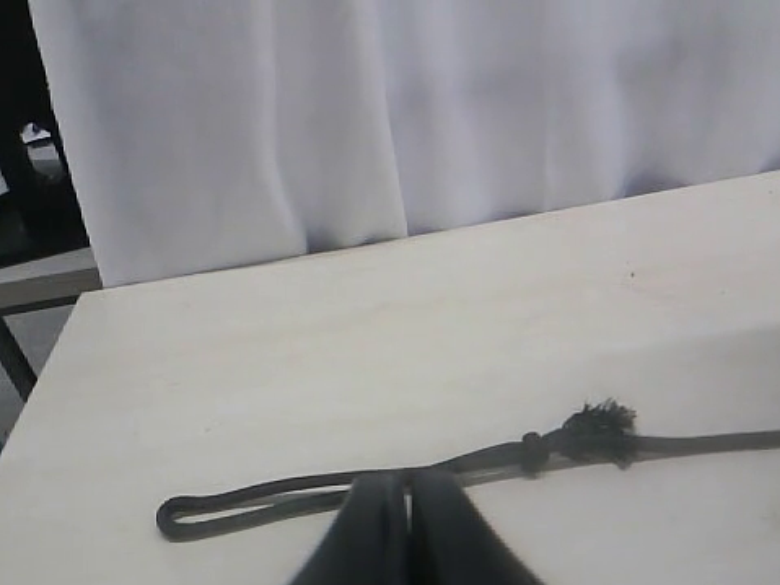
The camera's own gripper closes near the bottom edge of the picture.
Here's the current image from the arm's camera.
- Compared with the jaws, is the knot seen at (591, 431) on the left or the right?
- Right.
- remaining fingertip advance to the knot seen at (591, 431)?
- 287 mm.
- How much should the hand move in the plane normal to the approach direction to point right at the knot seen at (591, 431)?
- Right by 101 mm and down by 117 mm.
